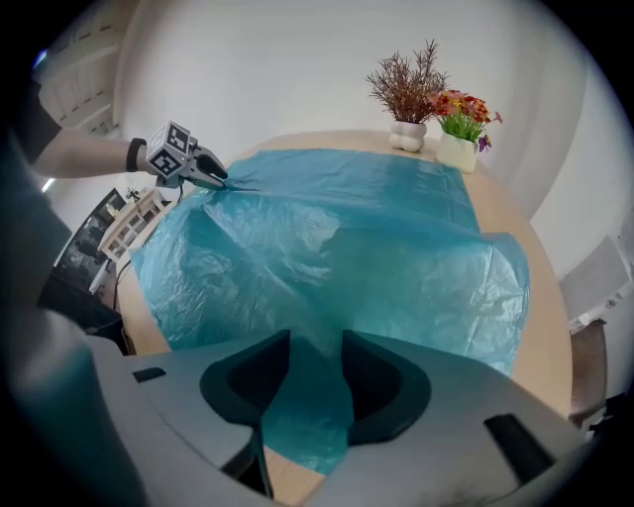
Input: For this image, is the camera closer to pixel [276, 312] or not, when compared with the bag at [348, 248]? Return a boolean.
Output: true
Input: Is it pixel [345, 126] or pixel [240, 309] that's closer to the camera?
Output: pixel [240, 309]
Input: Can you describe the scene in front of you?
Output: A large sheet of shiny, translucent teal plastic is spread over a light wooden table with a rounded edge. Two potted plants stand at the far side, one with reddish-brown twigs and one with colorful flowers. On the left, a person's arm reaches in with another gripper that has black-and-white square markers on it.
Input: Estimate depth: pixel [350, 352].
Output: 84 mm
Input: dist the bag at [348, 248] to pixel [345, 126]?
Output: 809 mm
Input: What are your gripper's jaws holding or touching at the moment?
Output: The teal plastic appears to be gathered between my jaws.
